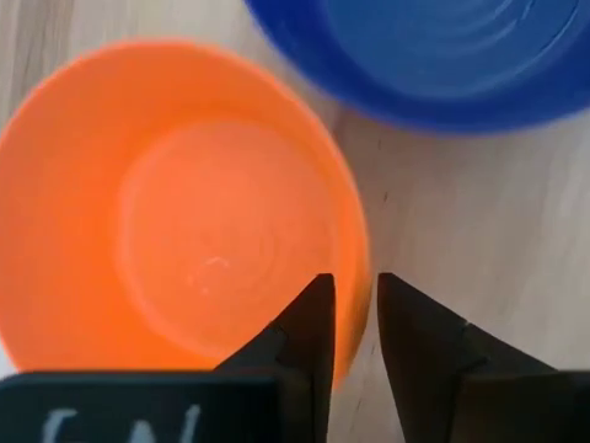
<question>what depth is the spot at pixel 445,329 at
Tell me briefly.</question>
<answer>I'd say 6.9cm.</answer>
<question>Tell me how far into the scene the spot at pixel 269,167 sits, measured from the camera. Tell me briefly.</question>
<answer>Looks like 14.4cm.</answer>
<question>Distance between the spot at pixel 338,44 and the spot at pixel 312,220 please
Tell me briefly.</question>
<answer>They're about 6.1cm apart.</answer>
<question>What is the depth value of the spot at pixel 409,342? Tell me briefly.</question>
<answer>That's 7.5cm.</answer>
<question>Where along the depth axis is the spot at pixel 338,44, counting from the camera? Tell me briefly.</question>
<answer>I'd say 13.5cm.</answer>
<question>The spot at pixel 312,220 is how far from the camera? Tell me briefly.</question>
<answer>Close to 14.2cm.</answer>
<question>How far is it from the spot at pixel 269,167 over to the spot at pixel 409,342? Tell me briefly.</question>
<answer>They're about 8.7cm apart.</answer>
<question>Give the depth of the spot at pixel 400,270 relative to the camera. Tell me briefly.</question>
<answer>Estimated at 14.1cm.</answer>
